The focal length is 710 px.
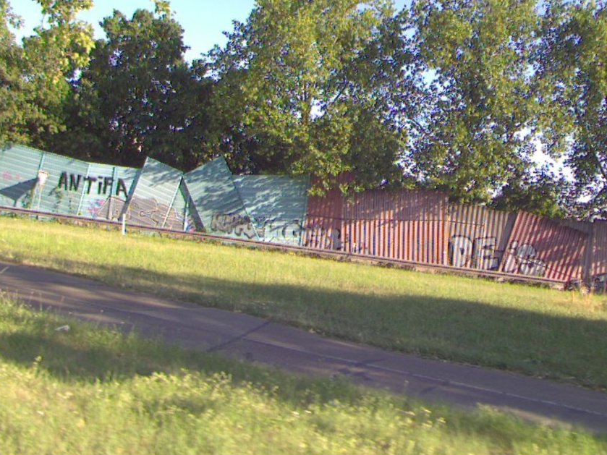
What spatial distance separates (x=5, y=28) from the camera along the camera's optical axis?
171 feet

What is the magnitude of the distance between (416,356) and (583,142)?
3413cm

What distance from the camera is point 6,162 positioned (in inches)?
1893

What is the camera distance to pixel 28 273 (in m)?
14.5

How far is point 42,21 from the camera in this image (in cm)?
1351

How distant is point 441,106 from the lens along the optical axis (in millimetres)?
41599

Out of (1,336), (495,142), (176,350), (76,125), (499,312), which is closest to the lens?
(1,336)

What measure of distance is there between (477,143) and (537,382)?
34.7 meters

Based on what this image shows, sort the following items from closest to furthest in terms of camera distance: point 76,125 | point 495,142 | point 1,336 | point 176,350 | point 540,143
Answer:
point 1,336 < point 176,350 < point 495,142 < point 540,143 < point 76,125

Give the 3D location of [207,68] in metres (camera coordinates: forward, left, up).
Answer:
(45.19, 5.81, 9.43)

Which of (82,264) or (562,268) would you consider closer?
(82,264)

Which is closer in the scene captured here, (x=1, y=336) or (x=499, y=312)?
(x=1, y=336)

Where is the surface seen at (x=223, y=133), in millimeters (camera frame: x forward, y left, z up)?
(46551, 5018, 5788)

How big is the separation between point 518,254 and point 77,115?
3067 cm

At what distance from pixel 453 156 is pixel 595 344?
28.9 meters

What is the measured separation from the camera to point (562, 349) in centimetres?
1202

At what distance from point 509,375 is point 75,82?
53.2 meters

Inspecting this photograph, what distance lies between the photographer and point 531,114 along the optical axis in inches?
1553

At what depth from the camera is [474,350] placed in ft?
36.9

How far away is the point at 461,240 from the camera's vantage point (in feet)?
141

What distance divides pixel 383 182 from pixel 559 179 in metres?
11.9

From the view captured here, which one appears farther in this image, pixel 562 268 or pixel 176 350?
pixel 562 268

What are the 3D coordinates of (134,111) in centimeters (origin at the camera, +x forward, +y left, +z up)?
(5220, 1181, 788)
